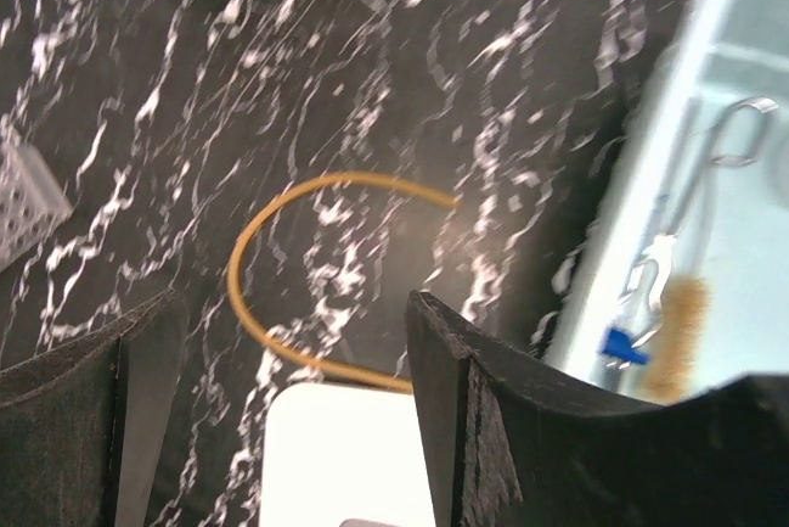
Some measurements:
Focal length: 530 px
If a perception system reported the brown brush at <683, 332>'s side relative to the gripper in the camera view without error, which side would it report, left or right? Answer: right
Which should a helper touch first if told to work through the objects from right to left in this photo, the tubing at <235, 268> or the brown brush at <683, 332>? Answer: the brown brush
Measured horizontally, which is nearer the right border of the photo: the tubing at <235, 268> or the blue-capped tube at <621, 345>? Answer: the blue-capped tube
